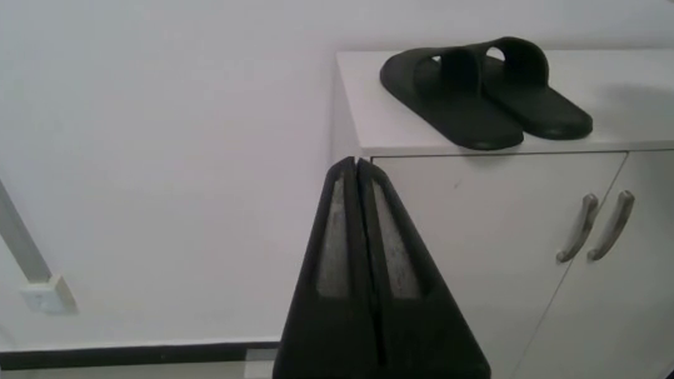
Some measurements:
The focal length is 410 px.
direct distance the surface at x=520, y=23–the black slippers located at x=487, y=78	7 in
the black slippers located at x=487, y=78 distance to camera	15 in
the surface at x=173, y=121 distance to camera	20 in
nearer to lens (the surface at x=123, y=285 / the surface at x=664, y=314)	The surface at x=664, y=314
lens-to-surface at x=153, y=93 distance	19 in
